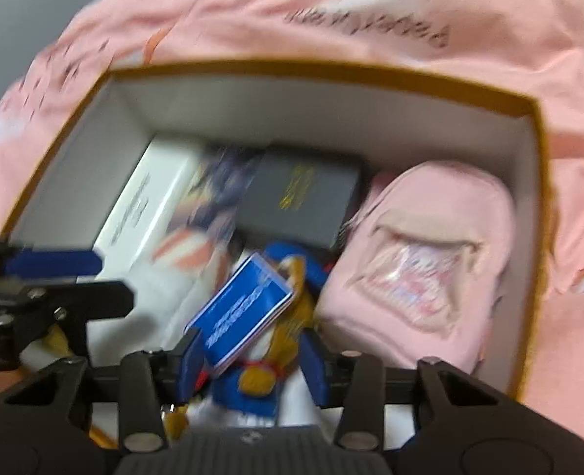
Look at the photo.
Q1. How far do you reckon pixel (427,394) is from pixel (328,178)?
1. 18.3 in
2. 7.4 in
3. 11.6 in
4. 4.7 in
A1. 2. 7.4 in

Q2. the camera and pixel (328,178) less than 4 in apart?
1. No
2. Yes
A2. 1. No

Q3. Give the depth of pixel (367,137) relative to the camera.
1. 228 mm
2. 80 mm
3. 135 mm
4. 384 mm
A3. 1. 228 mm

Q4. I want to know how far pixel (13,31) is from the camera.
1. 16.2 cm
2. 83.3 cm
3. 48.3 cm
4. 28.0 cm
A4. 2. 83.3 cm

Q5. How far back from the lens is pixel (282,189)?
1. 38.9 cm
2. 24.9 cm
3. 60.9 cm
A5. 2. 24.9 cm

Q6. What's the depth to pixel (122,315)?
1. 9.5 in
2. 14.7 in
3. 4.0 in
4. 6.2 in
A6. 4. 6.2 in

